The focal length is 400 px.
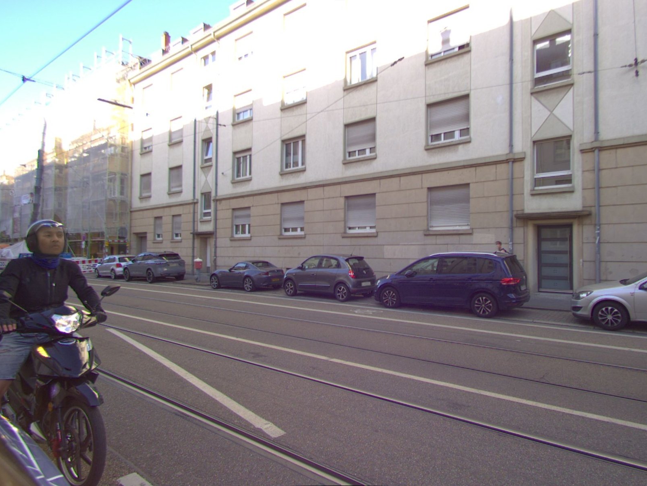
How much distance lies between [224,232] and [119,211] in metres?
12.8

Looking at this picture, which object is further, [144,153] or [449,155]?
[144,153]

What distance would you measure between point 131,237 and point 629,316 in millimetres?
31771

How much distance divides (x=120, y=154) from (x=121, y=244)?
7.08 meters

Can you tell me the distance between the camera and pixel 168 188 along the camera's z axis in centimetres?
2846

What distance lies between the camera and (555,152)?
1515cm

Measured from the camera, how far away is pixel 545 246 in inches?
519

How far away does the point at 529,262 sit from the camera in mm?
13050

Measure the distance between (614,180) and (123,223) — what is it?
31.5m

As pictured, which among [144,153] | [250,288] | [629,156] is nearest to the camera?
[629,156]

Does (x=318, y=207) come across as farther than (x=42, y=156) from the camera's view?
No

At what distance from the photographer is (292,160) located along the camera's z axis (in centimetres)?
2085

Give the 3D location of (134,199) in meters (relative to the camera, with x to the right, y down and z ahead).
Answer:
(-14.46, -3.27, 31.64)

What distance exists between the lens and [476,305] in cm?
1028

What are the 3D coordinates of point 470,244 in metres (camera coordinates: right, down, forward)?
(5.32, 0.06, 14.33)

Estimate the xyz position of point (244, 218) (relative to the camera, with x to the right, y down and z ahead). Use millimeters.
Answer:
(-4508, -1356, 23190)

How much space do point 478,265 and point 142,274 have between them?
18378mm

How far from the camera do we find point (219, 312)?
415 inches

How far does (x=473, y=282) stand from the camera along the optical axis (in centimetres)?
1031

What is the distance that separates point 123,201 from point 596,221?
3068 centimetres

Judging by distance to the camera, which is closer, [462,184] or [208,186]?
[462,184]

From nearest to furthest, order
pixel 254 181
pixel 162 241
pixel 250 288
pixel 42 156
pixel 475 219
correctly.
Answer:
pixel 475 219, pixel 250 288, pixel 254 181, pixel 162 241, pixel 42 156

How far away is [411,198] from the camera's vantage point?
627 inches
